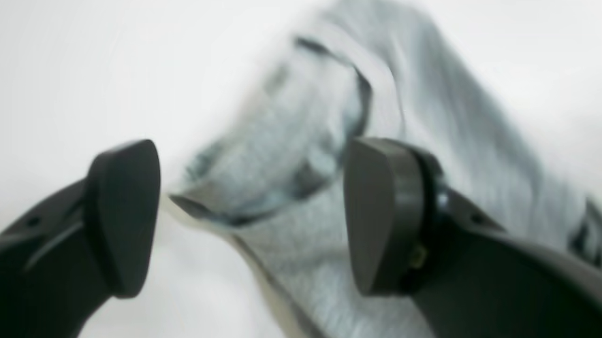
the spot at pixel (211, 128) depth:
0.26 meters.
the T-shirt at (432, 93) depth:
0.26 meters.
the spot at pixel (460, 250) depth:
0.08 meters.
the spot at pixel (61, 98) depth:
0.25 meters.
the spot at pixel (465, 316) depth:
0.08 meters.
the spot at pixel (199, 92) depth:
0.27 meters.
